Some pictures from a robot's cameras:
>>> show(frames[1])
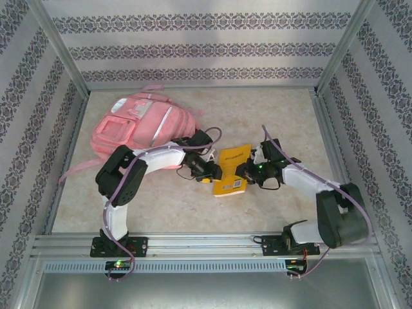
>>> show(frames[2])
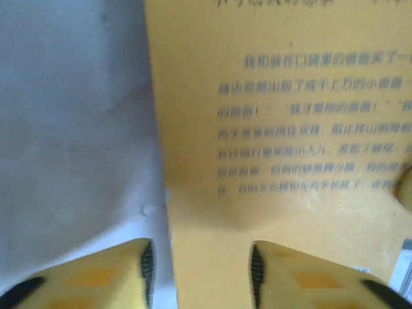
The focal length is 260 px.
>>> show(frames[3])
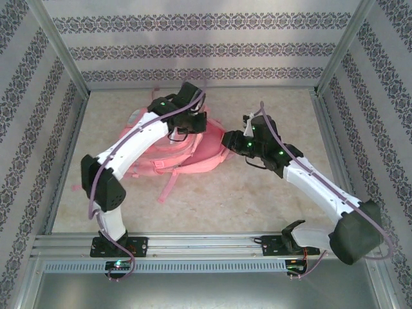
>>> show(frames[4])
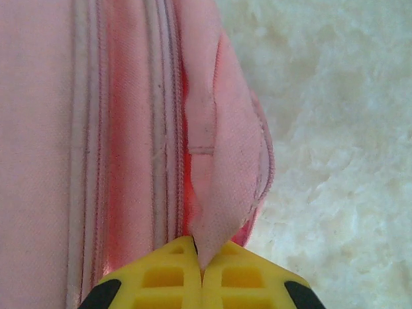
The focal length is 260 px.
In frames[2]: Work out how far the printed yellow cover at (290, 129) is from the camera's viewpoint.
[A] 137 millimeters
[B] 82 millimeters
[B] 82 millimeters
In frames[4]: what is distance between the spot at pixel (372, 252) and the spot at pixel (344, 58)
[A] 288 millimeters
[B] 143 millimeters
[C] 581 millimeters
[A] 288 millimeters
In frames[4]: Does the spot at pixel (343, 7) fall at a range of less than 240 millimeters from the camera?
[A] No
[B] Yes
[A] No
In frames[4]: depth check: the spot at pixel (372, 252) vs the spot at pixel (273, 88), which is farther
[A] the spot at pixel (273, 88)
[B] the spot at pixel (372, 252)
[B] the spot at pixel (372, 252)
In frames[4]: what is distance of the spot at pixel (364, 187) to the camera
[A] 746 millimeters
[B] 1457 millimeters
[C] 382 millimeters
[C] 382 millimeters
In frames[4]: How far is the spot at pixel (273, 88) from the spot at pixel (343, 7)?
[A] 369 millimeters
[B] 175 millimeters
[B] 175 millimeters
